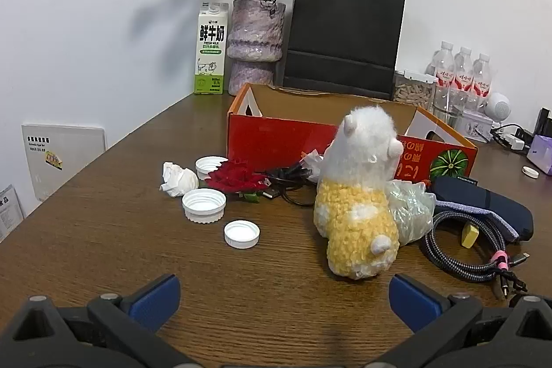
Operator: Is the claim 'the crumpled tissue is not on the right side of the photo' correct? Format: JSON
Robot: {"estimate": "yes"}
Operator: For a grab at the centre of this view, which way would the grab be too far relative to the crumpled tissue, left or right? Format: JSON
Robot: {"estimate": "right"}
